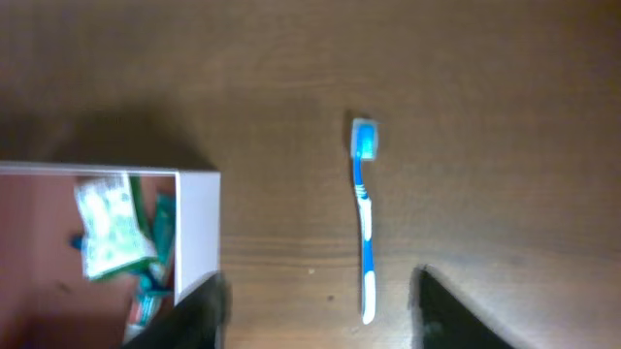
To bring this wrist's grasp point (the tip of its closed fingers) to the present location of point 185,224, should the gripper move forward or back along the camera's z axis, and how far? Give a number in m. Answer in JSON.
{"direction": "forward", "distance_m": 0.136}

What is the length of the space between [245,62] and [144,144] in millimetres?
130

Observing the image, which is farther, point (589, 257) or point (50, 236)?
point (50, 236)

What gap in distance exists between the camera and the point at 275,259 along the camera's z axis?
0.31 metres

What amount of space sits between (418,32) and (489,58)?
0.236 ft

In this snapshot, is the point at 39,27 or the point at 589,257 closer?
the point at 589,257

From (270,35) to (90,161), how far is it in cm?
22.0

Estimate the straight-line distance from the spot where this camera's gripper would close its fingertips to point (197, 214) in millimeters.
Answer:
183

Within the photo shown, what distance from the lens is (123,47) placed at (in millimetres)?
314

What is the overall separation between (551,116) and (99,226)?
427 mm

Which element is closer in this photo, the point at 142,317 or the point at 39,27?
the point at 142,317

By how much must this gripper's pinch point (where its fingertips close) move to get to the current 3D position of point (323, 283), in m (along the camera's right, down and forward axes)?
(0.016, 0.072, 0.210)

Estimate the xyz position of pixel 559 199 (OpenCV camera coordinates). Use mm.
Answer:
(239, 24, 295)

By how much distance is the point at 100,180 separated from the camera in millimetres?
286

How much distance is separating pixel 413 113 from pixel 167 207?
25.5cm

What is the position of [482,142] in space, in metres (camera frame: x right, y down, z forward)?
(0.167, -0.030, 0.298)

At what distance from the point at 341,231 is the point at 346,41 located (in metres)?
0.18

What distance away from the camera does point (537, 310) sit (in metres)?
0.30

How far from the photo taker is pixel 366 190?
303 millimetres

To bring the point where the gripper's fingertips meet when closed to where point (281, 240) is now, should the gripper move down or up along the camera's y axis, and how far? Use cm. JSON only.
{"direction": "down", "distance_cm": 3.1}

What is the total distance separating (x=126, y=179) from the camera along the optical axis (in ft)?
0.94

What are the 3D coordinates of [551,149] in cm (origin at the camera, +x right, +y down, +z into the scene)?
(23.1, -2.2, 29.6)

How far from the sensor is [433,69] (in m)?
0.30

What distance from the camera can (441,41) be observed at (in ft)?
0.98

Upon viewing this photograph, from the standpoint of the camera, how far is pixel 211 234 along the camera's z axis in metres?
0.29
